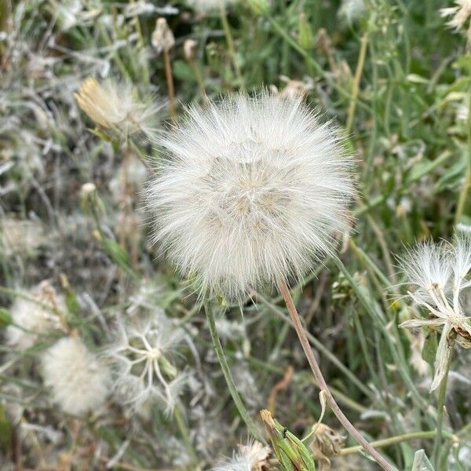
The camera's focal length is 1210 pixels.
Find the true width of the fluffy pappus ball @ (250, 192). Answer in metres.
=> About 0.05 m.
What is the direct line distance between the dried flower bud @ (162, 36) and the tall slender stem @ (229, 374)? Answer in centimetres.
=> Roughly 16 cm.
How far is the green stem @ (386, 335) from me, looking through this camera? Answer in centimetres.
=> Roughly 33 cm from the viewpoint.
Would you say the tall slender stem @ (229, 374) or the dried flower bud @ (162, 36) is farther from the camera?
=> The dried flower bud is more distant.
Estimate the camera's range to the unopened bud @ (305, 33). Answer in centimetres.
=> 40 cm.
